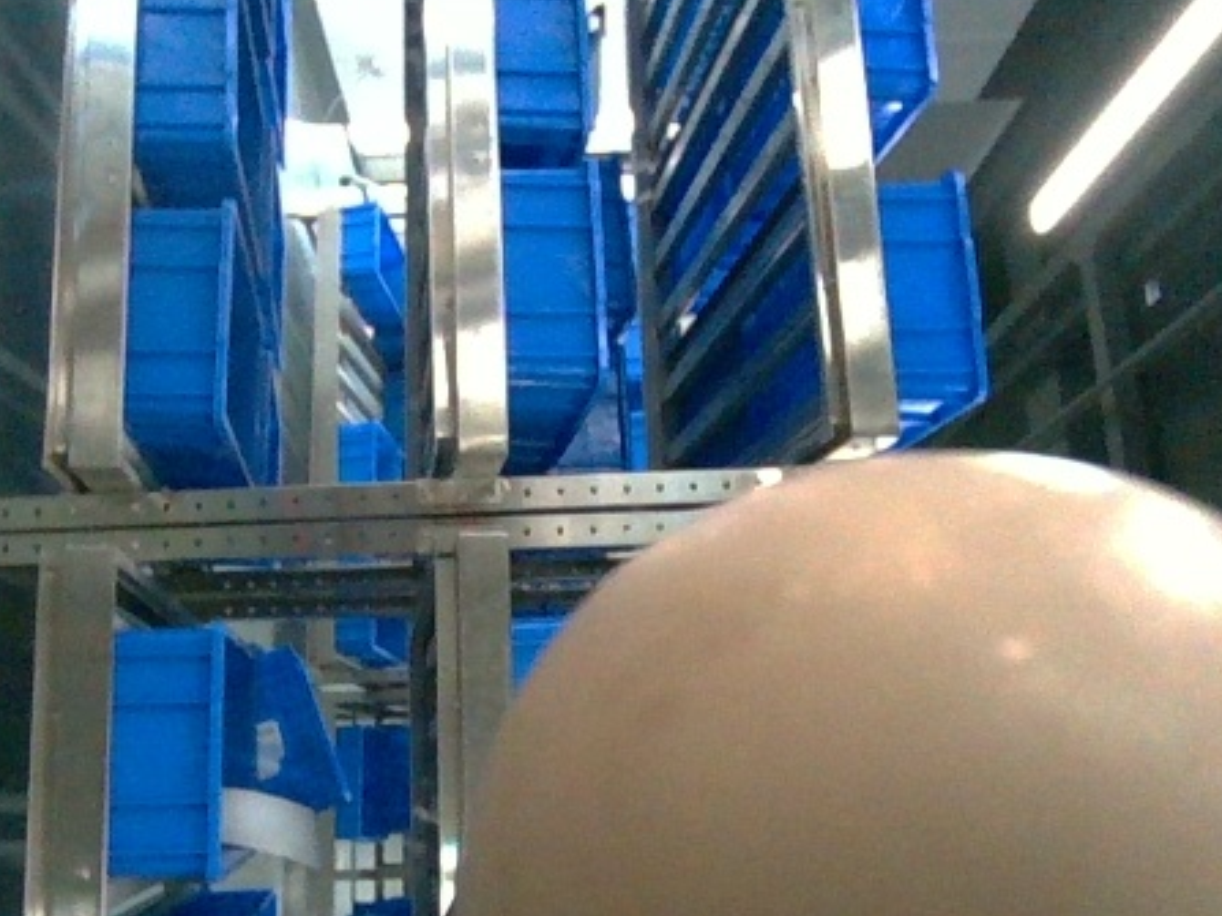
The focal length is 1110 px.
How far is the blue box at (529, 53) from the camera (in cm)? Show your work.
Real size ~ 15.1 cm
Endpoints: (495, 55), (590, 50)
Apparent size = sqrt((590 - 495)**2 + (55 - 50)**2) = 95 px
Distance from the camera = focal length * real size / apparent size = 1110 * 15.1 / 95 = 176.4 cm
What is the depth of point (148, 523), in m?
1.646
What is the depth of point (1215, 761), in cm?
6.3
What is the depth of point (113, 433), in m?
1.562
